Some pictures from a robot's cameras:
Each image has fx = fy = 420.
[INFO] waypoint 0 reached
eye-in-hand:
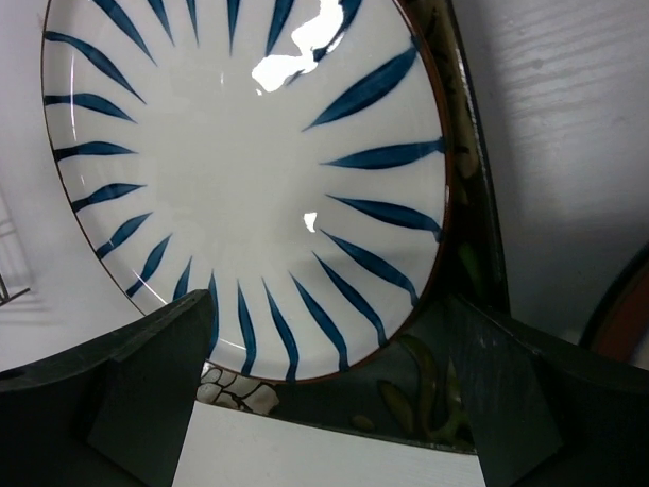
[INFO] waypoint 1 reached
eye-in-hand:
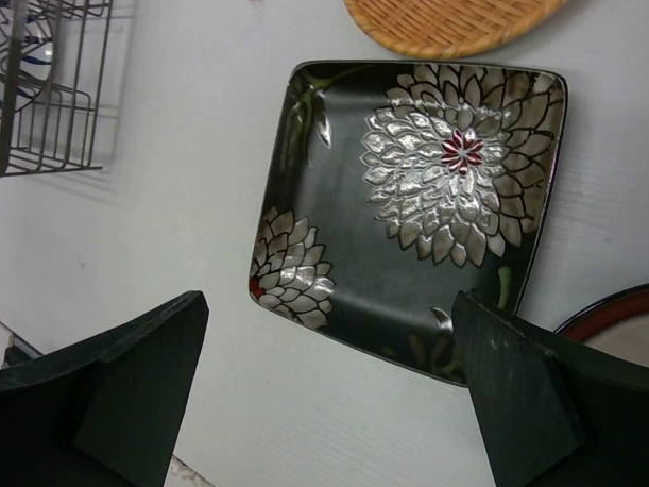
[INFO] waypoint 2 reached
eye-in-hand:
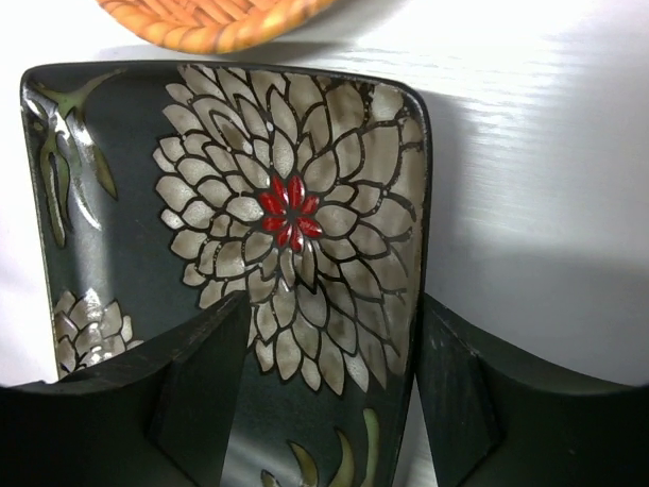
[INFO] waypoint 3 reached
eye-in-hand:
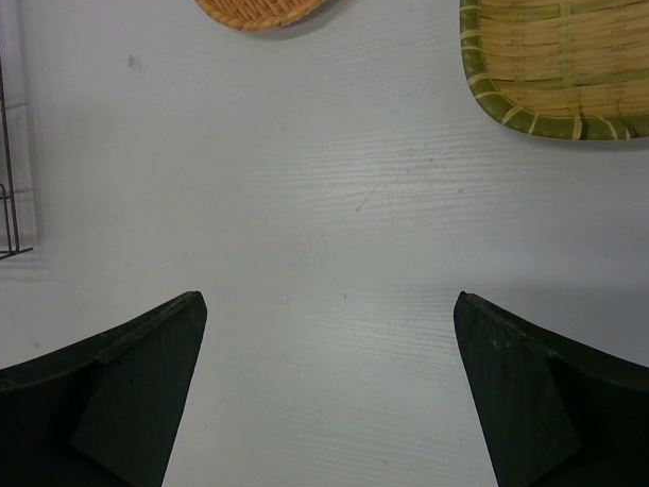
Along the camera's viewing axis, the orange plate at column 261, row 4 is 31.6 cm out.
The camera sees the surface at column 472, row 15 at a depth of 23.7 cm.
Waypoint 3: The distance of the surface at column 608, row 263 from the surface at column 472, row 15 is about 16.6 cm.
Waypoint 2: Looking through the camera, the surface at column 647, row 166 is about 10.8 cm away.
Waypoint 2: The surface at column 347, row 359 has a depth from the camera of 15.5 cm.
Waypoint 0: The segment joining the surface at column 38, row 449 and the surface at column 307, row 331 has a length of 13.2 cm.
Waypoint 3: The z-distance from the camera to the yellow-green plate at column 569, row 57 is 23.6 cm.
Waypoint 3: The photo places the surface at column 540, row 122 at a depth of 22.6 cm.
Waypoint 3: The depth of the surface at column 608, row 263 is 24.6 cm.
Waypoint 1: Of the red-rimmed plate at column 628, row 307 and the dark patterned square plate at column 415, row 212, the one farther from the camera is the dark patterned square plate.
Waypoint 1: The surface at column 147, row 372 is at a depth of 10.3 cm.
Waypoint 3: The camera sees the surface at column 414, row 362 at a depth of 30.2 cm.
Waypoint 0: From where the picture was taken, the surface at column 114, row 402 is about 8.4 cm away.
